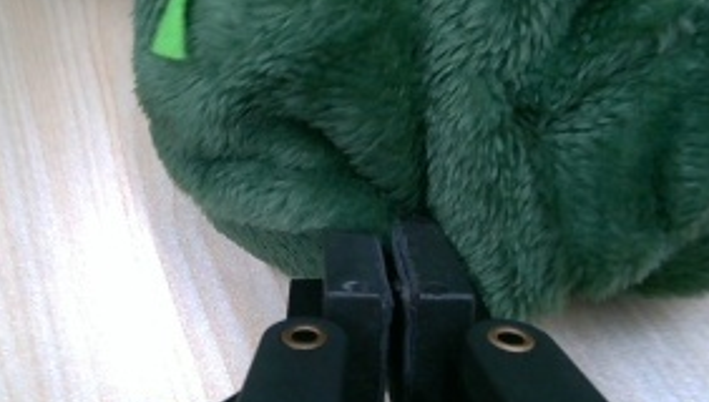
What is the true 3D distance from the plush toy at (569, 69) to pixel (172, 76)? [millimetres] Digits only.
68
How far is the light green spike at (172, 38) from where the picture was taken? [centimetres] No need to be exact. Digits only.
10
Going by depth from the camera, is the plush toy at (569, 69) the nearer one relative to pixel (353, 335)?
nope
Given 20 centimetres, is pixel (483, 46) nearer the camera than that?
yep
